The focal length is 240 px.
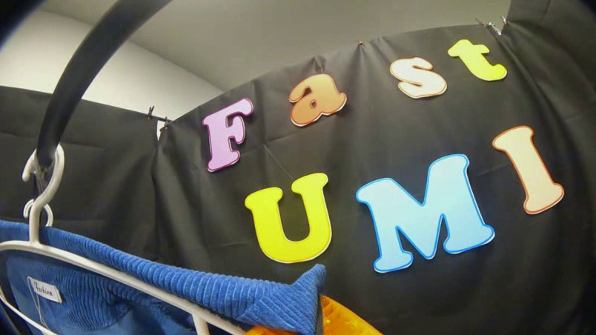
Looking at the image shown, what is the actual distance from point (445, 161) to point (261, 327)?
0.710 meters

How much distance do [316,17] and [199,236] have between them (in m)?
2.330

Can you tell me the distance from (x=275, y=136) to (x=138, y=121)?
2.837ft

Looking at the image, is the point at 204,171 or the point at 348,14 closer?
the point at 204,171

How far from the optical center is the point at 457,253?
1.684 ft

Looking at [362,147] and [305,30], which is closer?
[362,147]

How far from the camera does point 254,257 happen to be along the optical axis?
785mm

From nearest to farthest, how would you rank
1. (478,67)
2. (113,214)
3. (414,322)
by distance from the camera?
1. (414,322)
2. (478,67)
3. (113,214)

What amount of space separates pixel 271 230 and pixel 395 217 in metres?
0.418

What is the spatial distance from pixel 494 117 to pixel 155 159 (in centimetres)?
149.7

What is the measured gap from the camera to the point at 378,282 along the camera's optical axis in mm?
589

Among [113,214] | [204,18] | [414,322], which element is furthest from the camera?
[204,18]

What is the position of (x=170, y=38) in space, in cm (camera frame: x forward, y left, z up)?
(183.8, 130.6, 152.2)

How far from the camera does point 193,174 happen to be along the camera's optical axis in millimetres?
1011

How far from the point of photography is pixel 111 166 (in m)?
0.910

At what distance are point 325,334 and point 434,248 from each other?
0.619 m

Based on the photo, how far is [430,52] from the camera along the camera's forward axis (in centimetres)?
75.7

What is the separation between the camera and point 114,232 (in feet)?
2.639

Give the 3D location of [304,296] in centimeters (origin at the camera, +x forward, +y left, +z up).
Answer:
(11.1, -0.3, -7.8)

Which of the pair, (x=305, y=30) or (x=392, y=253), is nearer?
(x=392, y=253)

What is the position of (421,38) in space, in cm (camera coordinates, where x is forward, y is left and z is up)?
(79.4, -52.0, 66.1)

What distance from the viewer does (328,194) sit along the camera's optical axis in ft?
2.487

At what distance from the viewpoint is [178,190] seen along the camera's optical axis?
0.998 m
